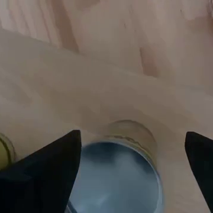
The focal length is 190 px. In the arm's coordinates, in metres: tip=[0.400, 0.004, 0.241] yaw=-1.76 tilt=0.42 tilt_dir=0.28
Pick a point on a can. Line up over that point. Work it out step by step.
Can: at (116, 178)
Where the gripper would land: (148, 127)
Offset right in the image: about -0.013 m
Offset up in the image: about -0.023 m
Image right, in the arm's axes = (cos(yaw), sin(yaw)) = (cos(-1.76), sin(-1.76)) = (-0.188, -0.982)
Image up, in the arm's axes = (-sin(yaw), cos(yaw)) = (0.982, -0.188)
Move = offset right * image right + offset up * image up = -0.013 * (-0.188, -0.982) + (-0.023) * (0.982, -0.188) = (-0.020, 0.017) m
Target = tip + move = (0.400, 0.004) + (-0.020, 0.017) = (0.380, 0.021) m
Length of the move = sqrt((-0.020)^2 + 0.017^2) = 0.026 m
Lined up already (within 0.02 m)? 0.026 >= 0.02, so no
